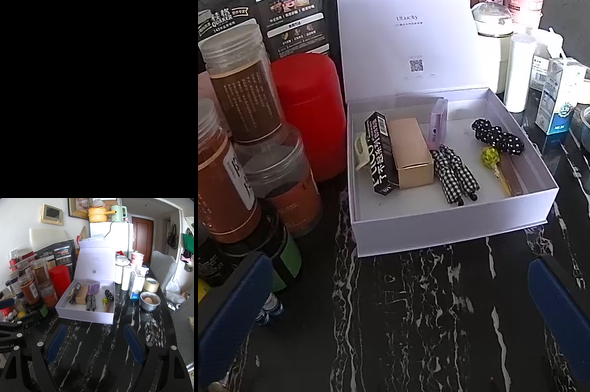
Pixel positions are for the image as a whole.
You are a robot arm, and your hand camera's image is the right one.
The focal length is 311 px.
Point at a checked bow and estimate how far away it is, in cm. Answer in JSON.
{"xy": [452, 174], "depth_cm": 37.3}
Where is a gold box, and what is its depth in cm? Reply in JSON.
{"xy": [412, 154], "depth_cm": 38.0}
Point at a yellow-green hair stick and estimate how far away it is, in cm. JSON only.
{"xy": [493, 159], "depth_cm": 39.3}
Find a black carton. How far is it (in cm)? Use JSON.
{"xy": [382, 154], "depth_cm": 37.3}
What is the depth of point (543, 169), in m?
0.331
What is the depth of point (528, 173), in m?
0.368
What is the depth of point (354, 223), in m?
0.288
